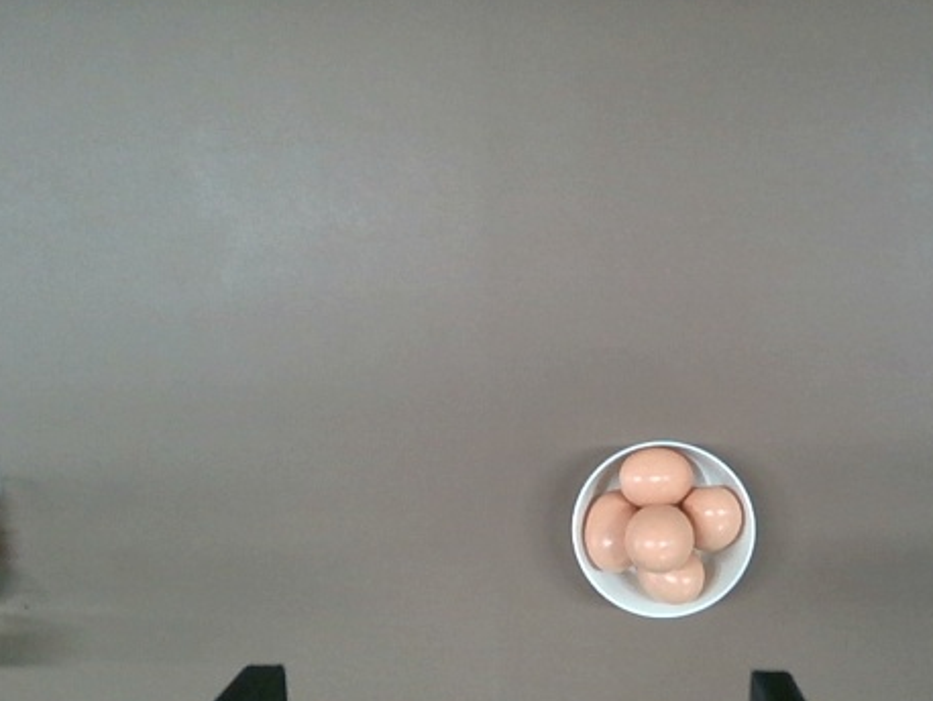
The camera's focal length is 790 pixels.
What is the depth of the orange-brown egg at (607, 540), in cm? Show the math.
Real size ≈ 5.3 cm
Endpoints: (605, 571), (611, 492)
Size in pixels = sqrt((611 - 605)^2 + (571 - 492)^2) = 79 px
Distance from the camera = focal length * real size / size in pixels = 790 * 5.3 / 79 = 53.0 cm
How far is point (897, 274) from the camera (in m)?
0.527
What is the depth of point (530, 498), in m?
0.567
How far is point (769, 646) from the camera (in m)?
0.573
